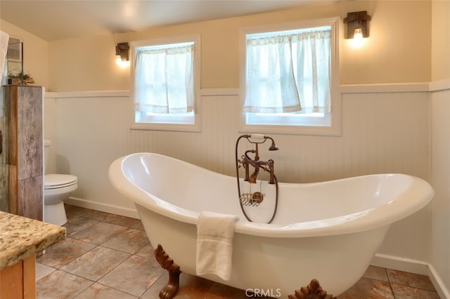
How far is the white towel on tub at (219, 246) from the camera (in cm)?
145.4
